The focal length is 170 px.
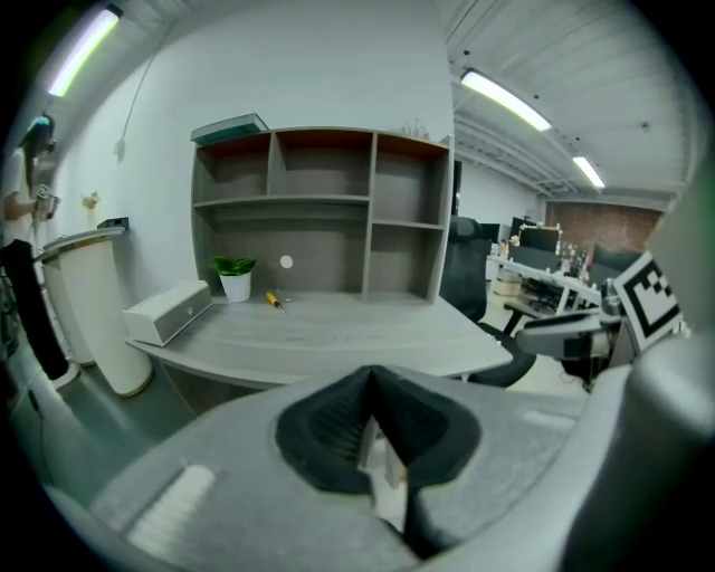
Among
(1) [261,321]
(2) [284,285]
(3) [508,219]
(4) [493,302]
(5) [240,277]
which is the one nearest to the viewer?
(1) [261,321]

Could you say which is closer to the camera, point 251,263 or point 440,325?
point 440,325

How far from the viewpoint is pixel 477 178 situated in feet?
8.755

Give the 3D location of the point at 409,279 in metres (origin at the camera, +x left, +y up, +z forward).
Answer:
(-0.191, 0.013, 0.676)

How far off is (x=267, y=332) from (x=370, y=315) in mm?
277

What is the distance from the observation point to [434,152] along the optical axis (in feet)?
1.521

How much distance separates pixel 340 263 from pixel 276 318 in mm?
307

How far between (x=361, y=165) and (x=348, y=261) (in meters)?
0.355

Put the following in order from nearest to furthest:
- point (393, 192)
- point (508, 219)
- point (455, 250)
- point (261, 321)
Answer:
point (261, 321) < point (393, 192) < point (455, 250) < point (508, 219)

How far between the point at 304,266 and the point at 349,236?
8.04 inches

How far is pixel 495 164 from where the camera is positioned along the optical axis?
239.0 centimetres

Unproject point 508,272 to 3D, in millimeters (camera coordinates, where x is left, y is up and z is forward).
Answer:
(-2204, 165, 2076)

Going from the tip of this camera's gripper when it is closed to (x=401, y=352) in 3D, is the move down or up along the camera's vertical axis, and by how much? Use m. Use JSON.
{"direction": "down", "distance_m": 0.093}

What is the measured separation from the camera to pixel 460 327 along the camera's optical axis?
1.404 feet

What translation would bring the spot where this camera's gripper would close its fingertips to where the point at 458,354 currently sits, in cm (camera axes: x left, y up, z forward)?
(-19.9, -10.2, 21.1)

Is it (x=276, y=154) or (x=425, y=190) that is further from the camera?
(x=425, y=190)

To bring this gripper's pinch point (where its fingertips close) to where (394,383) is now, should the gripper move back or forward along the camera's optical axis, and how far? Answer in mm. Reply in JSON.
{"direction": "back", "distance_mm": 28}

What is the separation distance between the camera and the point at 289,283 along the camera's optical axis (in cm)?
63.2

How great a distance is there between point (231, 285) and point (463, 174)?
3.845 meters

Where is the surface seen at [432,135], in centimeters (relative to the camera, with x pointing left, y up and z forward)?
(-27.1, 57.0, 50.0)

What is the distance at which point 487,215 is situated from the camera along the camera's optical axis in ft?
9.473

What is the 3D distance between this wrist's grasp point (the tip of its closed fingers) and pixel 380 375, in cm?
1.6

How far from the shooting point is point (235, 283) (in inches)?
18.33

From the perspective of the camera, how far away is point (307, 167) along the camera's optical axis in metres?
0.510

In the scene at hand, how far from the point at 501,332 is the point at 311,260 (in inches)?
43.90

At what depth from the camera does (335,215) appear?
1.871 feet

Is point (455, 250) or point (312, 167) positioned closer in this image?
point (312, 167)
